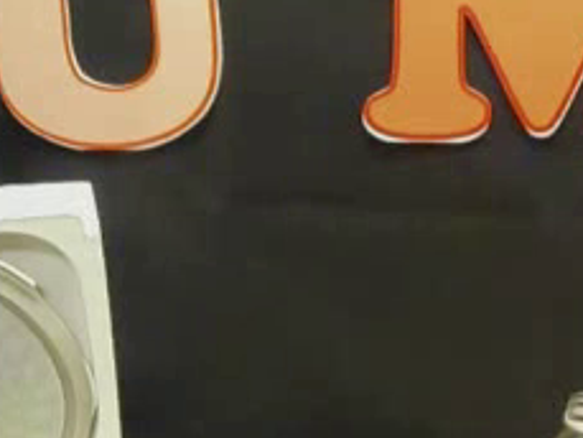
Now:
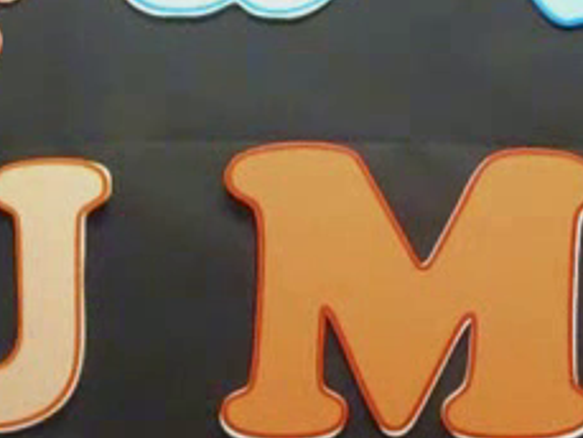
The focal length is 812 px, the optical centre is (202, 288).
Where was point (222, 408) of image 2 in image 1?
[365, 109]
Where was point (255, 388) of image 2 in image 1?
[397, 87]
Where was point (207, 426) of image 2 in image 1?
[351, 128]
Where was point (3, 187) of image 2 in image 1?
out of view
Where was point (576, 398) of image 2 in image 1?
out of view
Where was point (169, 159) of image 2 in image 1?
out of view
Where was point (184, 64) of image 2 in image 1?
out of view
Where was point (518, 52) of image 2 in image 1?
out of view
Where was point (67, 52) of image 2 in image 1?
out of view
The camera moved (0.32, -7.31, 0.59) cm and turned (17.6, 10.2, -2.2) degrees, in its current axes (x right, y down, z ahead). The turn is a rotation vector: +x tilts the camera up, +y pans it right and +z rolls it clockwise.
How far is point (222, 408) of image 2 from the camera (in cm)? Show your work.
In image 1: (365, 109)
Lens distortion: too large to triangulate
Depth by eye ≈ 77.2 cm
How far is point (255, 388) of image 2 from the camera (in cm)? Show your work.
In image 1: (397, 87)
Lens distortion: too large to triangulate
Depth by eye ≈ 76.2 cm
